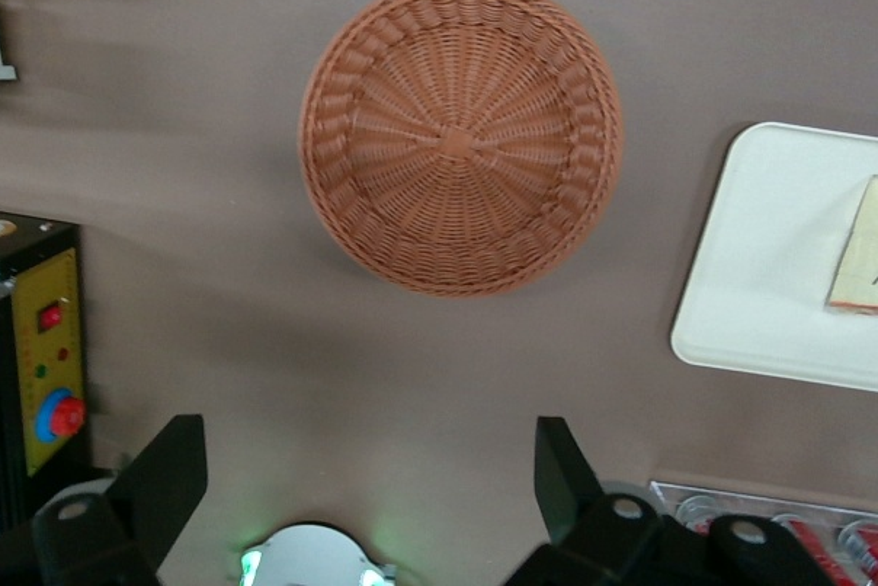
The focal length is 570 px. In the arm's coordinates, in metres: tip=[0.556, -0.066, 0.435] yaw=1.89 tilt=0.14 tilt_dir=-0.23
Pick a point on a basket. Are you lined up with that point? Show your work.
Basket: at (462, 127)
Where the gripper would land: (432, 178)
Offset right in the image ≈ 0.030 m
Offset up in the image ≈ 0.051 m
Image right, in the arm's axes = (cos(yaw), sin(yaw)) = (cos(1.89), sin(1.89)) = (-0.314, 0.949)
Image up, in the arm's axes = (-sin(yaw), cos(yaw)) = (-0.949, -0.314)
Move = offset right × image right + offset up × image up = 0.030 × (-0.314, 0.949) + 0.051 × (-0.949, -0.314) = (-0.058, 0.012) m
Target = tip + move = (0.556, -0.066) + (-0.058, 0.012) = (0.498, -0.054) m
Length of the move = √((-0.058)² + 0.012²) = 0.059 m
Lined up (within 0.02 m)? 0.059 ≥ 0.02, so no
